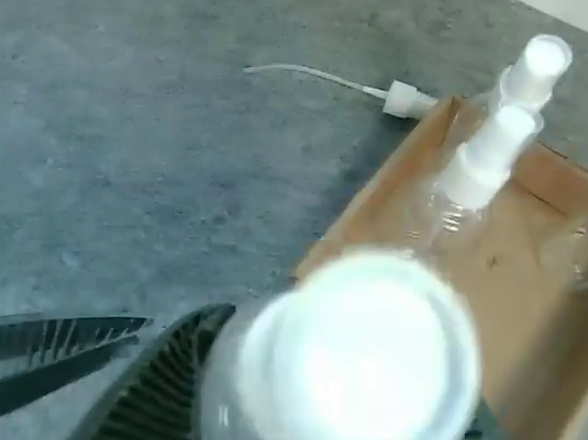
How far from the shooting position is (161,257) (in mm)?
308

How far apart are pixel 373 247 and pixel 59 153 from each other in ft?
0.712

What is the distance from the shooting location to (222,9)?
1.270 ft

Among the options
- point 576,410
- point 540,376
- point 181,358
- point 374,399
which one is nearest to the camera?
point 374,399

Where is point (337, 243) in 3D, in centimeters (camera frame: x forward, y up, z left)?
(28.0, -1.3, -2.5)

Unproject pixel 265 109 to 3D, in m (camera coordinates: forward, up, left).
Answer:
(0.349, 0.078, 0.020)

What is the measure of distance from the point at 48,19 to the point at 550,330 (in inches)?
16.26

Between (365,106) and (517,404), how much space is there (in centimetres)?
21.1

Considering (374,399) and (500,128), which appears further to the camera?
(500,128)

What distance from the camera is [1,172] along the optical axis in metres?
0.337

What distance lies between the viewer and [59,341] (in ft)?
0.517

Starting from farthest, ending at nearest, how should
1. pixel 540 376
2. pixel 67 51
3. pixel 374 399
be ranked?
pixel 67 51
pixel 540 376
pixel 374 399

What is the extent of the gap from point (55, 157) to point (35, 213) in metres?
0.041

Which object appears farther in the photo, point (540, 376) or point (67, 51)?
point (67, 51)

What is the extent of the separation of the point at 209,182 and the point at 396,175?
121 mm

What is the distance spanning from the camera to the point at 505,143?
0.572 ft

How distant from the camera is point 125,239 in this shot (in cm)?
31.3

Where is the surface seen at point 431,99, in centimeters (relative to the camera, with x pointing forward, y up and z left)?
(32.6, 8.0, -9.1)

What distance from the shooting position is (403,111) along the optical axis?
329 millimetres

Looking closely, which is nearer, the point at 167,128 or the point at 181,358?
the point at 181,358

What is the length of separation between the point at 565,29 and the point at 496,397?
278 mm

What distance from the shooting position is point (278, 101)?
35.1 cm

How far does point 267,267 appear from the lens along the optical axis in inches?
11.91
